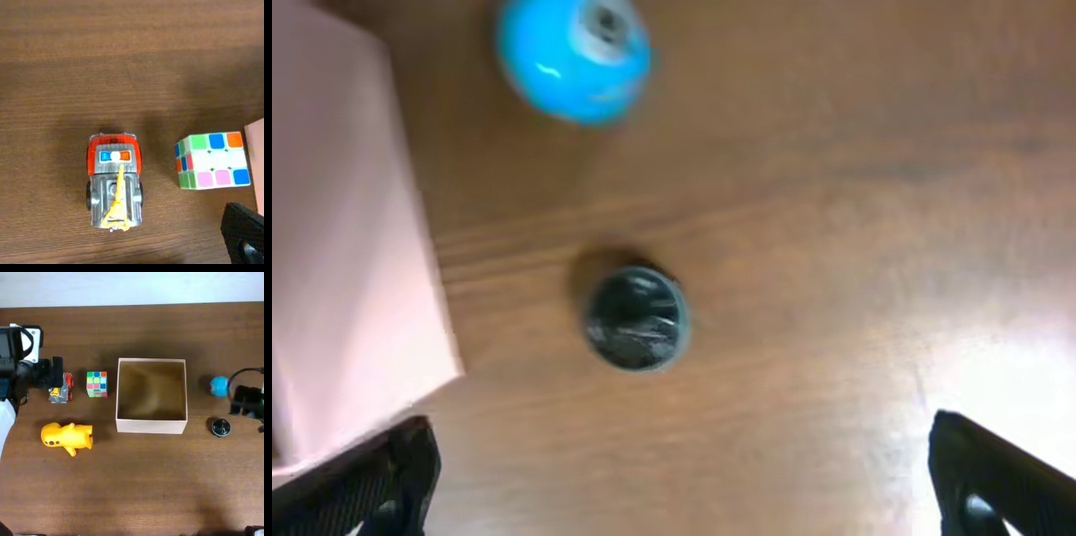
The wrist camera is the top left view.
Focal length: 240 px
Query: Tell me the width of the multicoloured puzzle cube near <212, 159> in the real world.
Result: 74mm.
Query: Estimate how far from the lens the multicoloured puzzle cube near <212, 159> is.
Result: 244mm.
